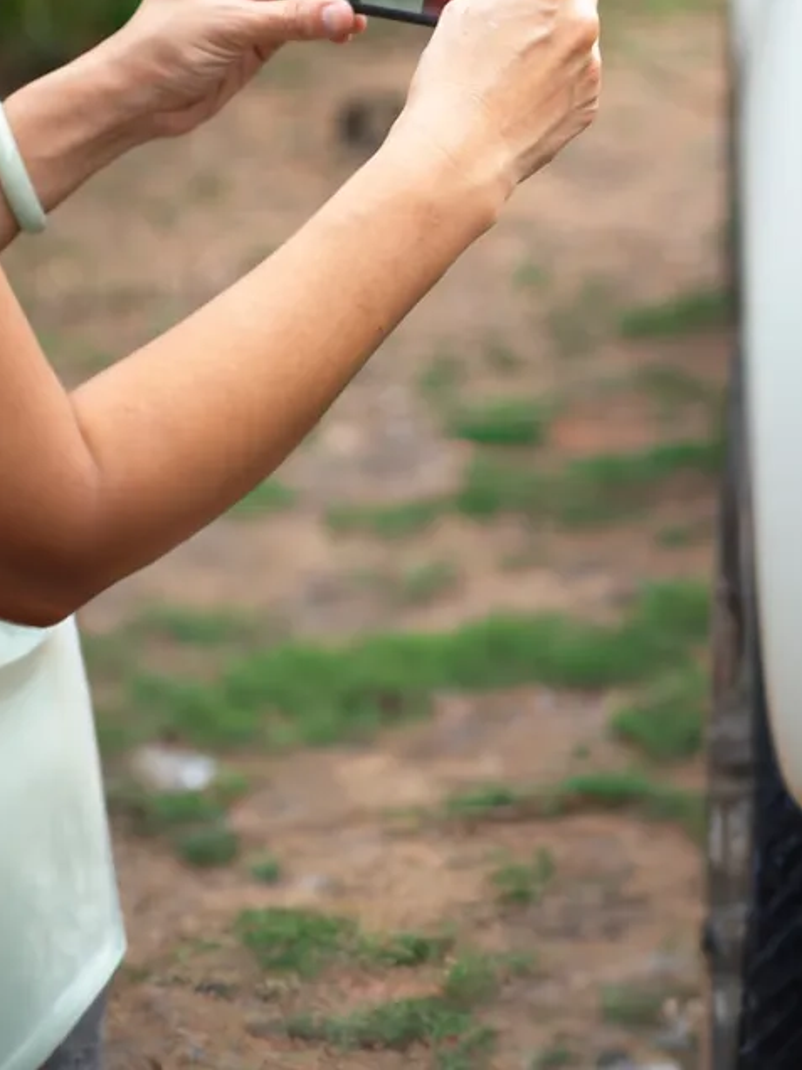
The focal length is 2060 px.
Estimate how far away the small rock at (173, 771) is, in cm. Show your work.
Edge pixels: (129, 762), (215, 778)
Real size ≈ 15.4 cm
Size in the image = √((215 - 129)² + (778 - 762)²) = 87 px
Depth = focal length × real size / size in the image = 2060 × 15.4 / 87 = 364.6 cm
